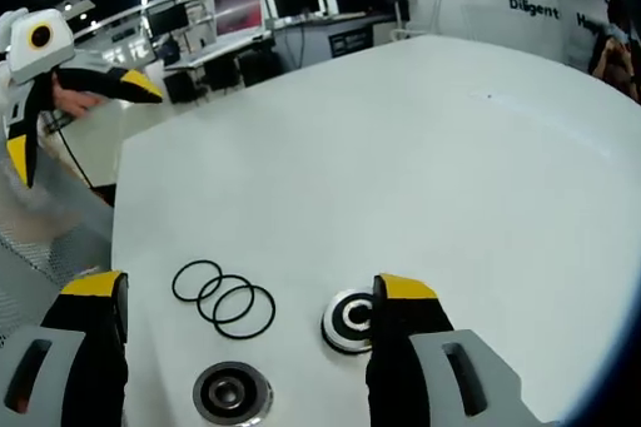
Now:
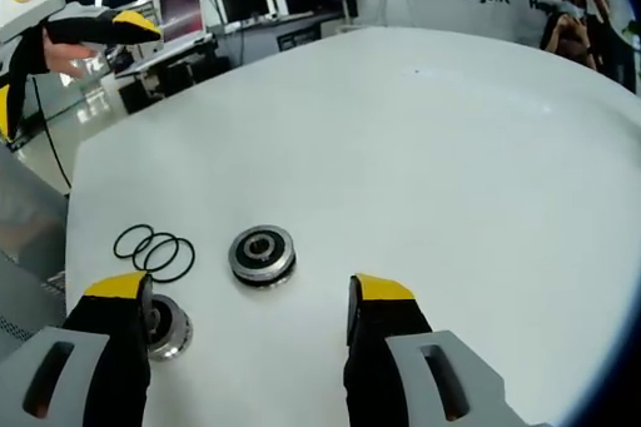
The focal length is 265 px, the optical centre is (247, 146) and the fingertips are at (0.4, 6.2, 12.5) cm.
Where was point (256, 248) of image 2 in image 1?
[355, 316]
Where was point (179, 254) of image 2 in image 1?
[256, 306]
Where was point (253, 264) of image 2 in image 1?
[350, 334]
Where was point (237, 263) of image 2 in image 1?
[334, 333]
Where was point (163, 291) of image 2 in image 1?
[240, 352]
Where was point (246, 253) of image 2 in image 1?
[344, 321]
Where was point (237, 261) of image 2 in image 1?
[334, 330]
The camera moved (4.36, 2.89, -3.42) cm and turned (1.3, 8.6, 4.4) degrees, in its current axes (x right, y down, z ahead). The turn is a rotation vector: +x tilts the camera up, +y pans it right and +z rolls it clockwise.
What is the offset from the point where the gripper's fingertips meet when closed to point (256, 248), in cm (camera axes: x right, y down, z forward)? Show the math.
Match in image 1: (355, 316)
Lens distortion: too large to triangulate
Estimated depth ~ 15.6 cm
Right of the camera ~ 0.5 cm
Down from the camera ~ 6.3 cm
Offset = (right, down, depth) - fingertips = (0.5, 6.3, 15.6) - (0.4, 6.2, 12.5) = (0.1, 0.1, 3.1) cm
Between the fingers? no
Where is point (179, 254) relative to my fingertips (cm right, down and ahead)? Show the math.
Match in image 1: (256, 306)
Lens distortion: too large to triangulate
Estimated depth ~ 18.8 cm
Right of the camera ~ -5.2 cm
Down from the camera ~ 8.3 cm
Offset = (right, down, depth) - fingertips = (-5.2, 8.3, 18.8) - (0.4, 6.2, 12.5) = (-5.6, 2.1, 6.3) cm
Between the fingers? no
